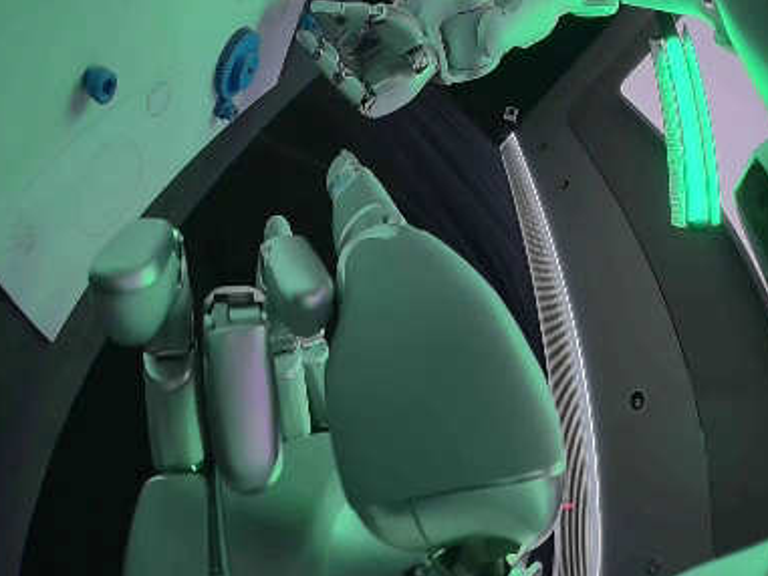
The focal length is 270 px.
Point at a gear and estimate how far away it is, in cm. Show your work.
Pixel: (236, 61)
Opposite edges: (221, 98), (253, 33)
Size in the image = sqrt((253 - 221)^2 + (98 - 33)^2) = 72 px
True size ≈ 5.9 cm
Distance = focal length * true size / size in the image = 270 * 5.9 / 72 = 22.1 cm
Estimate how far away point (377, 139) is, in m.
1.199
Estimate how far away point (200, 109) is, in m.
0.218
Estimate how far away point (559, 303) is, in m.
1.432
